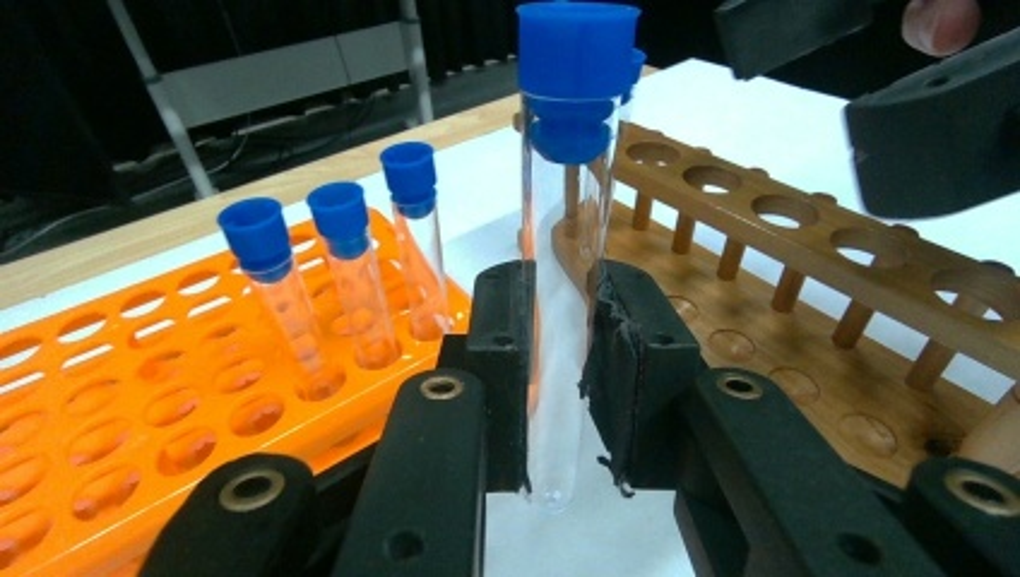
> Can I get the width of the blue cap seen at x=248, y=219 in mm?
15
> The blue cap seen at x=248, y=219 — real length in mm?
23
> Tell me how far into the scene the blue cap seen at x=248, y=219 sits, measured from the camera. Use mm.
137
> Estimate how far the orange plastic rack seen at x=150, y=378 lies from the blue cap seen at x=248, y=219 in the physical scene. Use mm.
98
